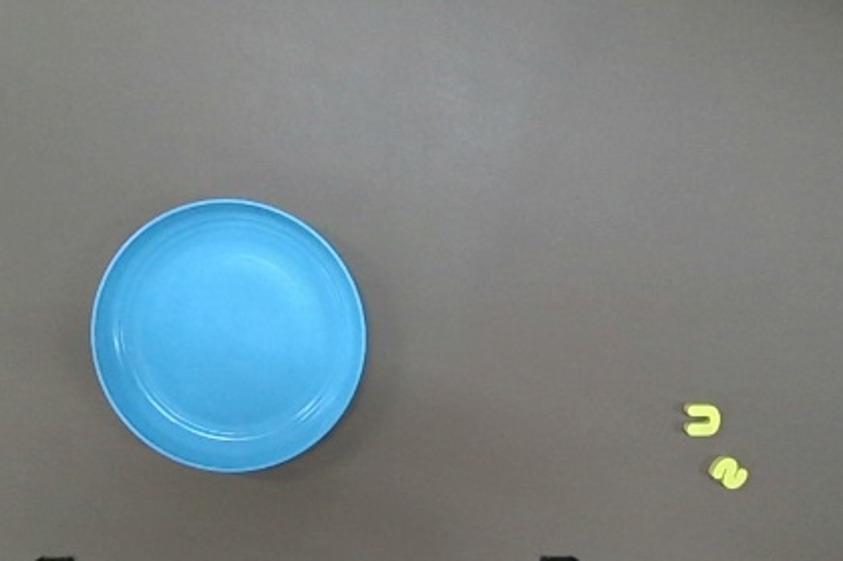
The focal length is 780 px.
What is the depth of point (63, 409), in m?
0.59
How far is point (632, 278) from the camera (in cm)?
57.4
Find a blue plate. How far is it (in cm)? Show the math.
Location: (226, 324)
Endpoints: (93, 335), (365, 335)
Apparent size = 365 - 93 = 272 px
Actual size ≈ 19.8 cm
Distance = focal length · actual size / apparent size = 780 · 19.8 / 272 = 56.8 cm
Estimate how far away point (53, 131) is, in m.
0.57
